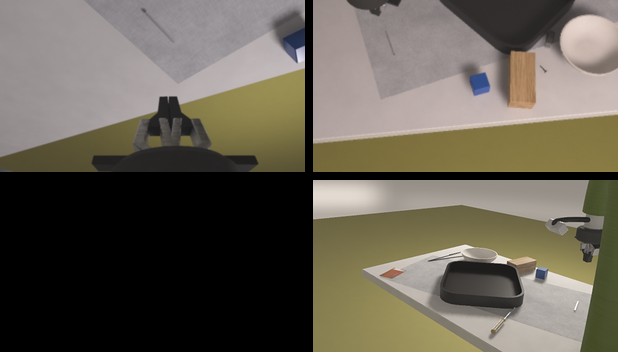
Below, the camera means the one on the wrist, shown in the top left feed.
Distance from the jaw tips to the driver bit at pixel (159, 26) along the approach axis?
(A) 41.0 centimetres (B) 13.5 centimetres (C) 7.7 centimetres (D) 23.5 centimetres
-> (B)
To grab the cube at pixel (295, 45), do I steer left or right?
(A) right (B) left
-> (A)
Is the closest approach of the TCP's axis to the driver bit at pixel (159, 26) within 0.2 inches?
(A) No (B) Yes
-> (A)
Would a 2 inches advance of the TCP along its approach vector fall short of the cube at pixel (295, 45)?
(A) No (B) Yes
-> (B)
